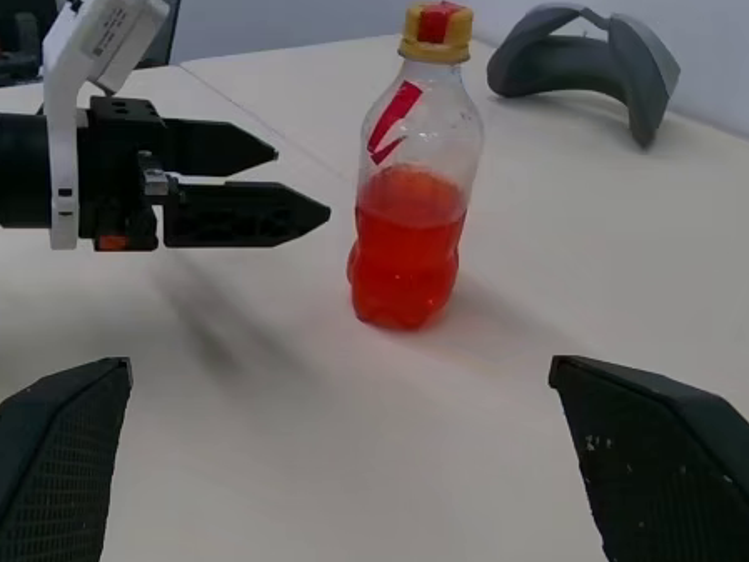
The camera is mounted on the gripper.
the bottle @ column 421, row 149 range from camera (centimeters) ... 30.0
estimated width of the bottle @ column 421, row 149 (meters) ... 0.055
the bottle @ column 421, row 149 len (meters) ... 0.159
